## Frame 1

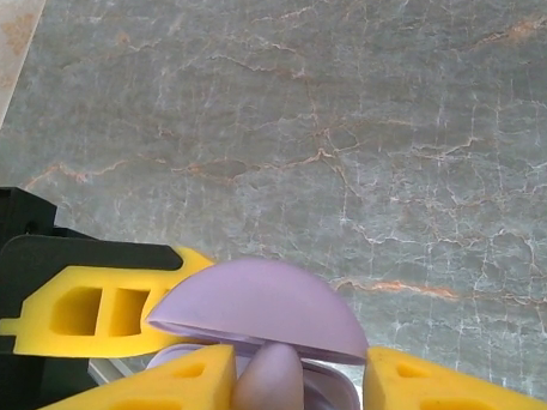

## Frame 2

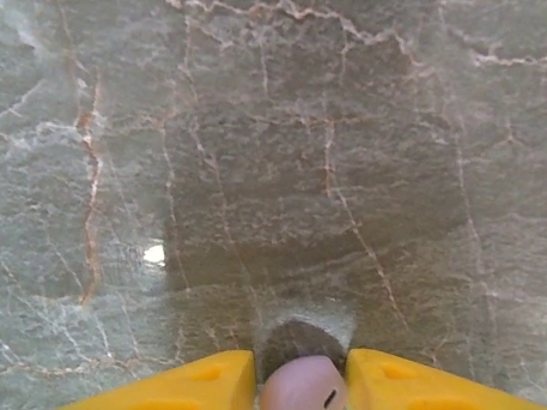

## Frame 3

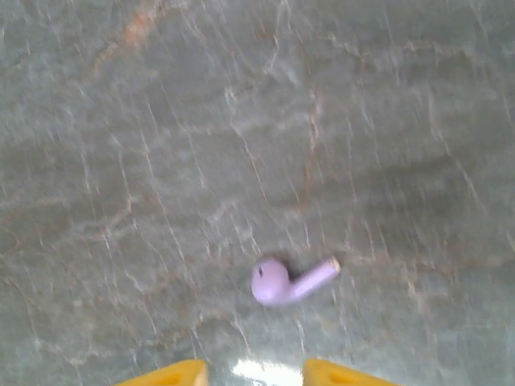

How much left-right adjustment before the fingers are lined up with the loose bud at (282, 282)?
right: 0.4in
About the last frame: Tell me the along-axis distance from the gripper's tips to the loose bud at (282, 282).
1.9in
